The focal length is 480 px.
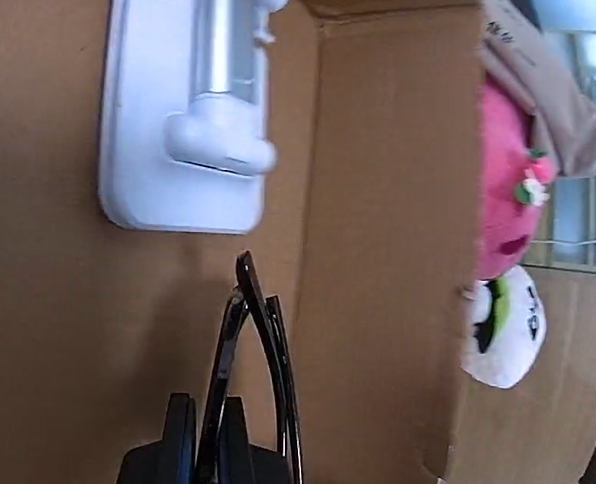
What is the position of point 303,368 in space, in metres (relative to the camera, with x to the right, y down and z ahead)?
(0.004, 0.061, 0.225)

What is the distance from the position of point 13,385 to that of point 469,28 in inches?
9.21

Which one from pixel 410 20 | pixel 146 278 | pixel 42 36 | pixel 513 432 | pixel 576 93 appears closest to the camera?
pixel 42 36

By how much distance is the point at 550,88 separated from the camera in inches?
17.28

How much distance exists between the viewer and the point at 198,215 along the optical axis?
147mm

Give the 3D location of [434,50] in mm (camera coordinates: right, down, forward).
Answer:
(69, -92, 212)

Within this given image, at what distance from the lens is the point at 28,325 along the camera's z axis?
0.110m

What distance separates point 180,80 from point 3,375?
0.323ft

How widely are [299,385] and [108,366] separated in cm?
11.3

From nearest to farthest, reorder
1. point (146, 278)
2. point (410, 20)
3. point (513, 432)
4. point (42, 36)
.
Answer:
point (42, 36), point (146, 278), point (410, 20), point (513, 432)

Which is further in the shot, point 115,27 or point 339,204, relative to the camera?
point 339,204

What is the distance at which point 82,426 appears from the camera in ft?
0.413

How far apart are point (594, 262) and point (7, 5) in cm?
77.2

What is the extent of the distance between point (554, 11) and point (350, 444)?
34.84 inches

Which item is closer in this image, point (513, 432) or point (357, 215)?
point (357, 215)

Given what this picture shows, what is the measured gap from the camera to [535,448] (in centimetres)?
63.5

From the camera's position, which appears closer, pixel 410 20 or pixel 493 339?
pixel 410 20

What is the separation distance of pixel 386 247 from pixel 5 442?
0.171m

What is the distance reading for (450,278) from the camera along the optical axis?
0.656 feet

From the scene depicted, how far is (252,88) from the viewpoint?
151 mm

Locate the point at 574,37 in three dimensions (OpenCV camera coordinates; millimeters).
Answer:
(523, -372, 706)

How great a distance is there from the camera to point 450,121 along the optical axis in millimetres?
208

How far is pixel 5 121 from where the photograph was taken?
100 mm
